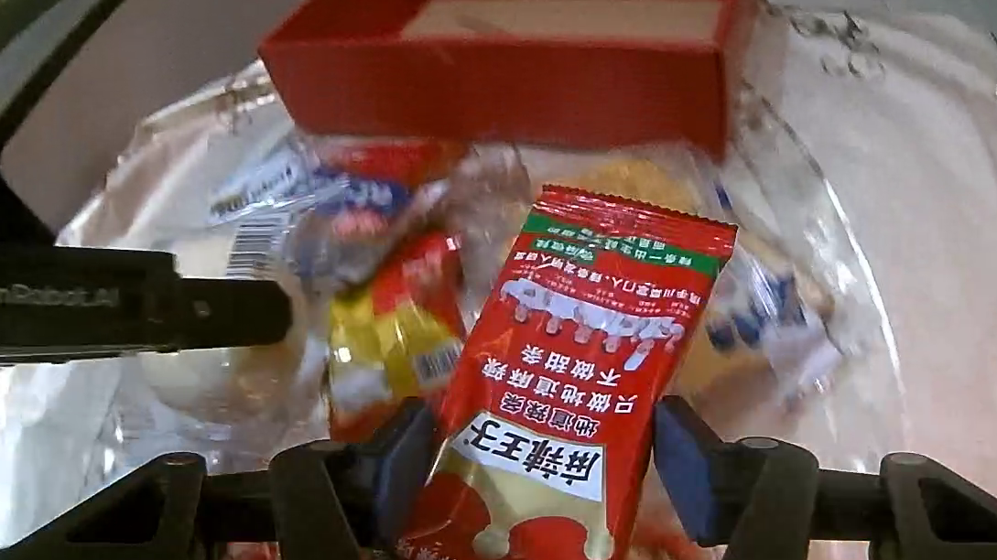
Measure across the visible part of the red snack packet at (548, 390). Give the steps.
Real size ~ 4.1 cm
Endpoints: (458, 360), (651, 425)
Size in pixels = sqrt((651 - 458)**2 + (425 - 360)**2) = 204 px
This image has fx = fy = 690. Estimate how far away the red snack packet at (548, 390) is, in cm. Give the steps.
Distance from the camera = focal length * real size / size in pixels = 690 * 4.1 / 204 = 13.9 cm
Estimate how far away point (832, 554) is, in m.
0.21
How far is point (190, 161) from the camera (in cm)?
45.4
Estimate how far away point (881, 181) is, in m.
0.31
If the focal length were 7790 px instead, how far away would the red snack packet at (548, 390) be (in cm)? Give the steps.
Distance from the camera = focal length * real size / size in pixels = 7790 * 4.1 / 204 = 156.6 cm
